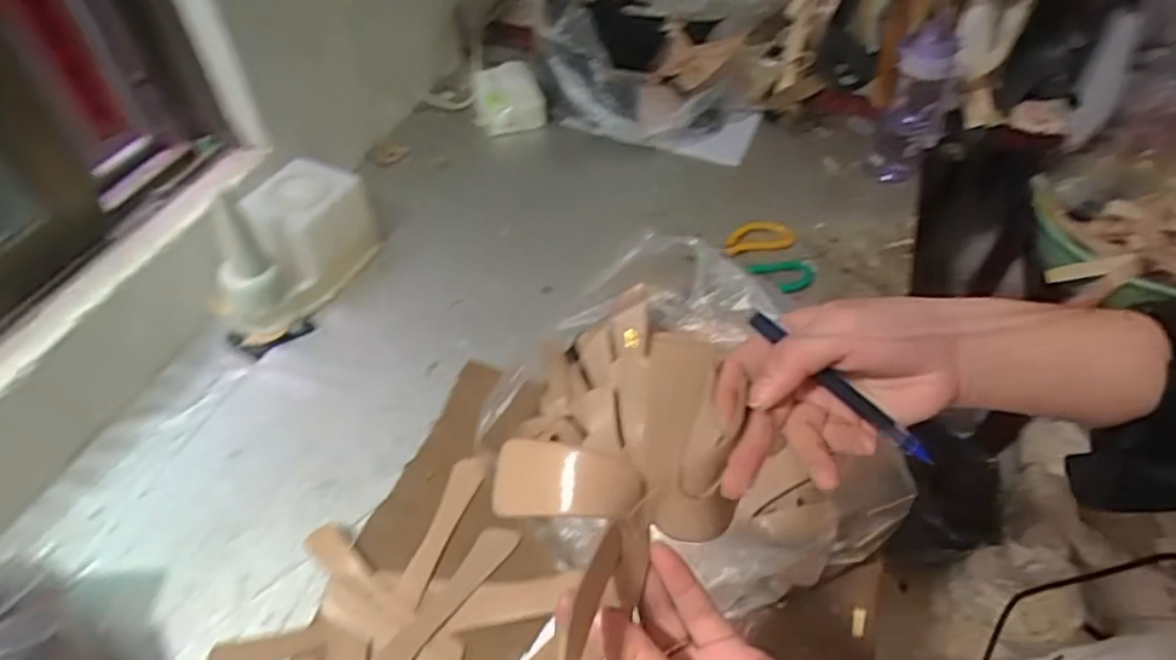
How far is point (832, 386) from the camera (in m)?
0.36
